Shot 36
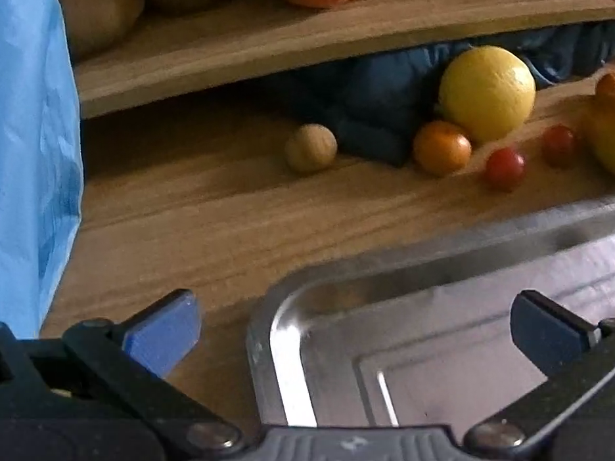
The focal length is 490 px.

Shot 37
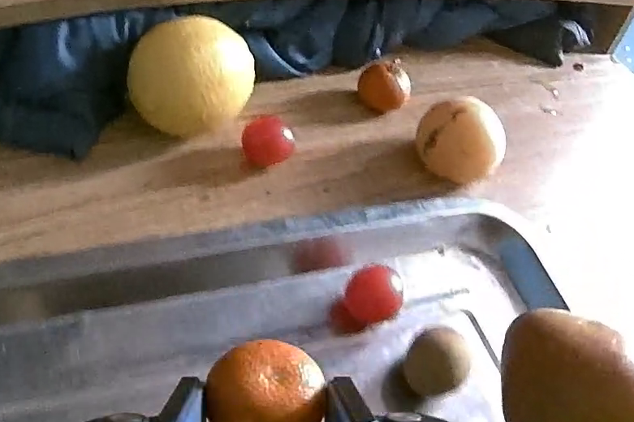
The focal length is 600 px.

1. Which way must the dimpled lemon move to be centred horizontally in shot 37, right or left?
right
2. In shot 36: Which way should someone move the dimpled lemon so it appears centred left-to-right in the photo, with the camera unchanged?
left
